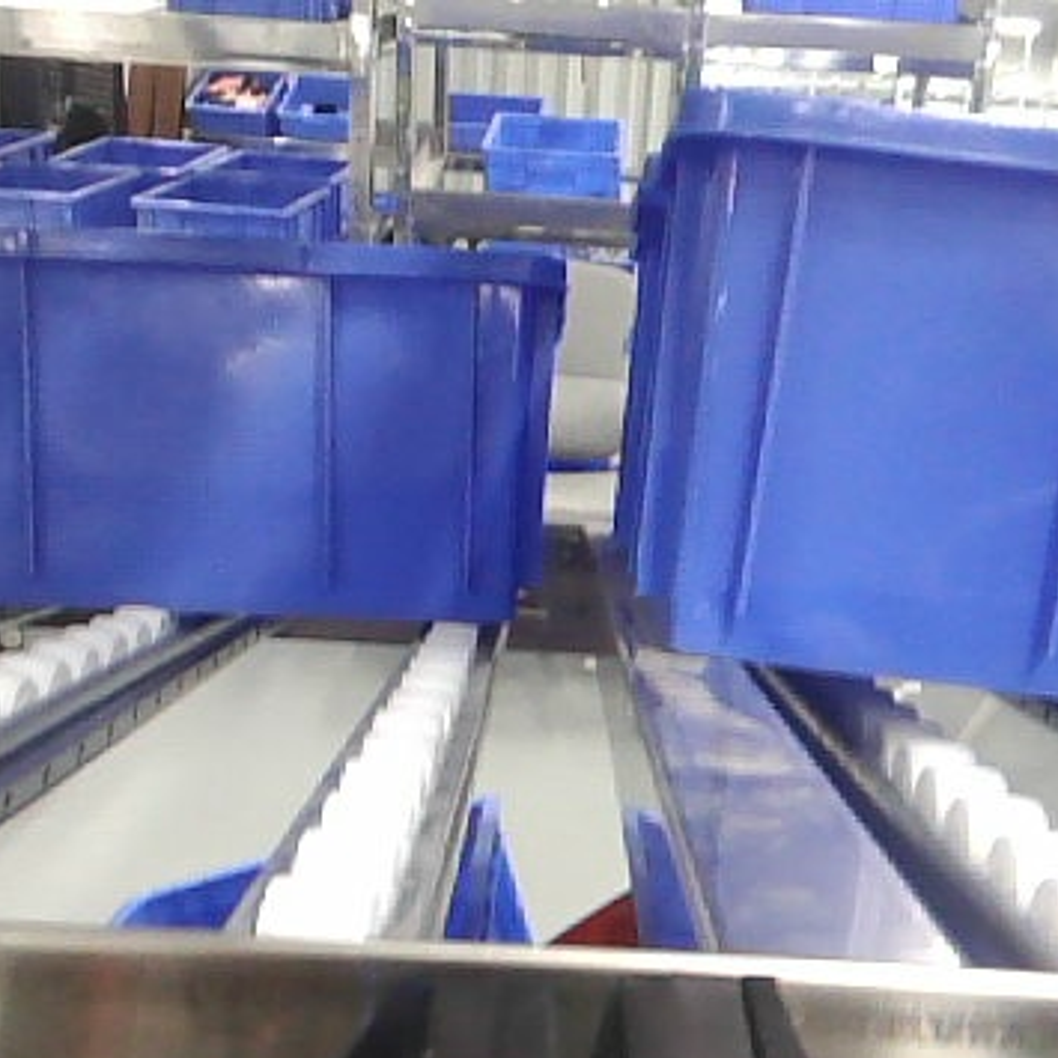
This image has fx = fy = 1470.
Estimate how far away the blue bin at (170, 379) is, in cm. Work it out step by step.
True span ≈ 16.8 cm
Edges: (162, 604), (176, 235)
Span in the image = √((176 - 162)² + (604 - 235)²) = 369 px
Depth = focal length × true span / span in the image = 1470 × 16.8 / 369 = 66.9 cm
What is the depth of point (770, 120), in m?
0.439
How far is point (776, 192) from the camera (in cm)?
45.4
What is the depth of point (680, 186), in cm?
49.3
